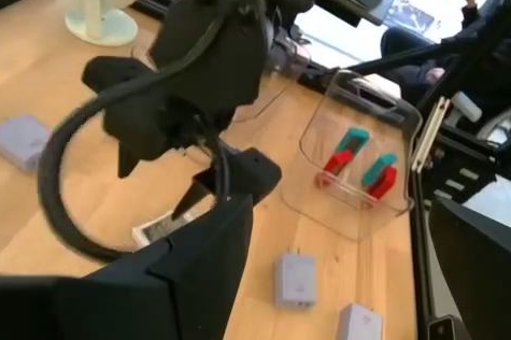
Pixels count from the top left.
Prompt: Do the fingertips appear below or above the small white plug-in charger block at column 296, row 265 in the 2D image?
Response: Above

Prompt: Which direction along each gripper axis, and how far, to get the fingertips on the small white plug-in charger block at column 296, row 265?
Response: Left: 0.025 metres, down: 0.215 metres, forward: 0.246 metres

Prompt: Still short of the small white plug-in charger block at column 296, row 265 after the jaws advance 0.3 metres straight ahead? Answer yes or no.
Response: No

